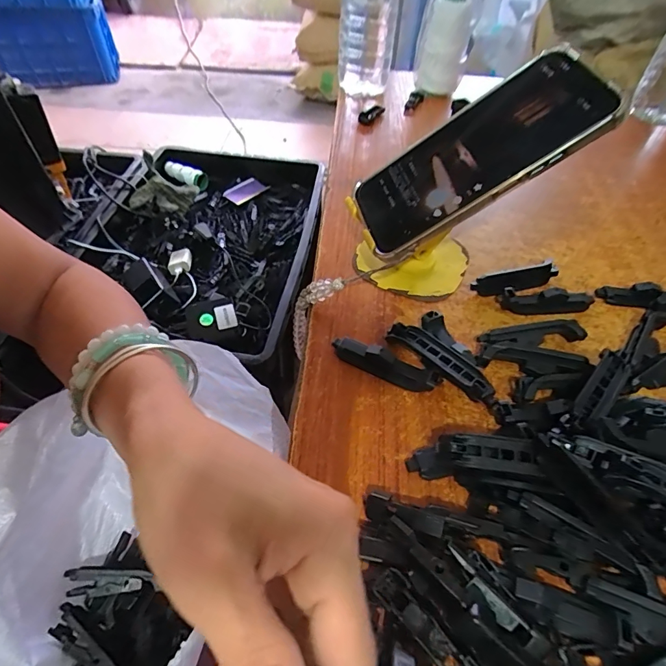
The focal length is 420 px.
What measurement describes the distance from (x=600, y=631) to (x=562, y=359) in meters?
0.153

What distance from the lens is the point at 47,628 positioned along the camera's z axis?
0.979ft

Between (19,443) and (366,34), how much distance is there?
0.555 meters

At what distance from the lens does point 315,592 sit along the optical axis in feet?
0.406

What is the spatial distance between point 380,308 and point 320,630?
0.232m

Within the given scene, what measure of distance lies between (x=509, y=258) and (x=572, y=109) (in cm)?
13.4

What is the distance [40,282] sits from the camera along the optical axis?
261 millimetres

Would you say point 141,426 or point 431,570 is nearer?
point 141,426

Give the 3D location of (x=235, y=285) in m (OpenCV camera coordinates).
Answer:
(-0.187, -0.090, 0.800)

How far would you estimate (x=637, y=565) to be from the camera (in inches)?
7.97

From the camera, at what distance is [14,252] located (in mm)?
250

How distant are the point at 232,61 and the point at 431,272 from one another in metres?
2.521

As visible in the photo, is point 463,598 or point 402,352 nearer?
point 463,598

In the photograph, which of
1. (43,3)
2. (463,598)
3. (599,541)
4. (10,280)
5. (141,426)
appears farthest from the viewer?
(43,3)

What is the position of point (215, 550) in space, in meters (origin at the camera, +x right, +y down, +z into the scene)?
(-0.033, 0.061, 0.118)

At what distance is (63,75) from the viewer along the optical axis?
1860 mm

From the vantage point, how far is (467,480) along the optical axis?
0.232 metres

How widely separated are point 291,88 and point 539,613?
2.045 meters

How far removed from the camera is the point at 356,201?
12.63 inches

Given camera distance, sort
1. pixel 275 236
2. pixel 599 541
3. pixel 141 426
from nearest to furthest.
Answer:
pixel 141 426 < pixel 599 541 < pixel 275 236

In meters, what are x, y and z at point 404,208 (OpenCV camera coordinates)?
(0.051, -0.089, 0.298)

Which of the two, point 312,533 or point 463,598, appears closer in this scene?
point 312,533

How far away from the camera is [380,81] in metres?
0.554
